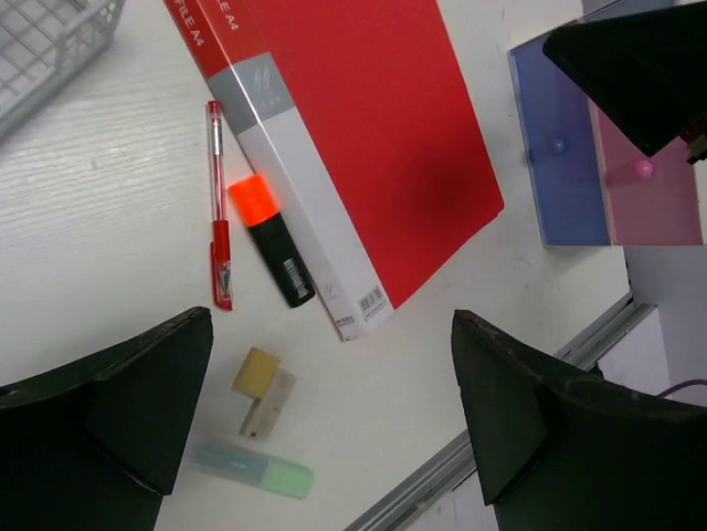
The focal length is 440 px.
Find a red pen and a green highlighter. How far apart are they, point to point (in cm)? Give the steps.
Red pen: at (222, 242), depth ≈ 31.0 cm
Green highlighter: at (222, 459), depth ≈ 31.3 cm
Difference across the image ≈ 15.7 cm
Depth difference = 31.3 − 31.0 = 0.3 cm
Total distance = √(difference across the image² + depth difference²) = √(15.7² + 0.3²) = 15.7 cm
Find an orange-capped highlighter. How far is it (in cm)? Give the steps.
Location: (259, 210)
Edges: (244, 180), (304, 302)
Size in pixels = √((304 − 244)² + (302 − 180)²) = 136 px
Actual size ≈ 10.3 cm
Depth = focal length × actual size / size in pixels = 440 × 10.3 / 136 = 33.3 cm
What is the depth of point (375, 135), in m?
0.370
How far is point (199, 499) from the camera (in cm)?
31.4
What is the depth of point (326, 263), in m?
0.344
